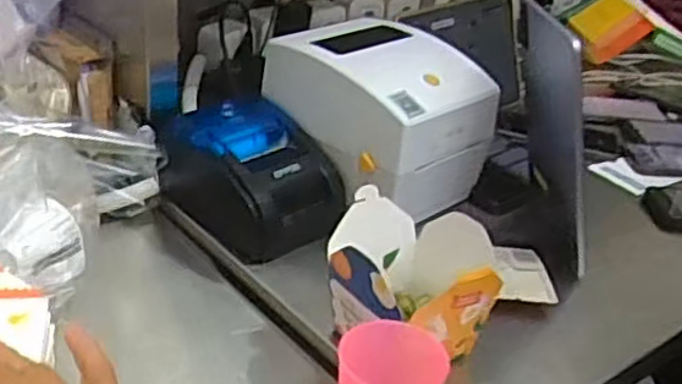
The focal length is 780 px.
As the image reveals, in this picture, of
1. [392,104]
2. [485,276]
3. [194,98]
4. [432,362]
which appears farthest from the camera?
[194,98]

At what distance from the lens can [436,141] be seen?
82.9 centimetres

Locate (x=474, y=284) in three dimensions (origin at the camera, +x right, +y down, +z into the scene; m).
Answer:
(0.104, 0.072, 0.616)

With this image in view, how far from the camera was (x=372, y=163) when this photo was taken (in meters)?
0.811

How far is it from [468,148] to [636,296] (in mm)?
326

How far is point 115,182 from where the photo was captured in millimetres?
830

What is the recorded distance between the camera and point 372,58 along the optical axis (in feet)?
2.784

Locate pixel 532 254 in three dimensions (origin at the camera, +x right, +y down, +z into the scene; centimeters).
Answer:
(19.7, 6.6, 82.6)

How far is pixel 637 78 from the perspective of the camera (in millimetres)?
1367

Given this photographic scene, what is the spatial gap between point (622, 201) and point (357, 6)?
0.563 meters

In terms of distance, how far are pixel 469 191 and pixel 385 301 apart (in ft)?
1.078

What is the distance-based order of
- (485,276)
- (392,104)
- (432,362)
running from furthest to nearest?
(392,104)
(485,276)
(432,362)

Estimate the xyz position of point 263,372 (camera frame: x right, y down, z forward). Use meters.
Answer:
(-0.081, 0.189, 0.808)

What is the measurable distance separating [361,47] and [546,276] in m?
0.316

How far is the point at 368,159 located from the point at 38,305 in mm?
402

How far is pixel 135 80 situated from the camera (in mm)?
876

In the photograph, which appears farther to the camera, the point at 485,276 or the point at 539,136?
the point at 539,136

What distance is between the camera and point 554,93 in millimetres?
766

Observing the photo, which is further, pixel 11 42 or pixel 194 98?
pixel 194 98

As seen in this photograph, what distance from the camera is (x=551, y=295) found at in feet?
2.532

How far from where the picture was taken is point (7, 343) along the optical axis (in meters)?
0.480

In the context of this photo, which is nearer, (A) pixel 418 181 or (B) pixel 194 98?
(A) pixel 418 181

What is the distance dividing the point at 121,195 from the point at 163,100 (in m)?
0.114
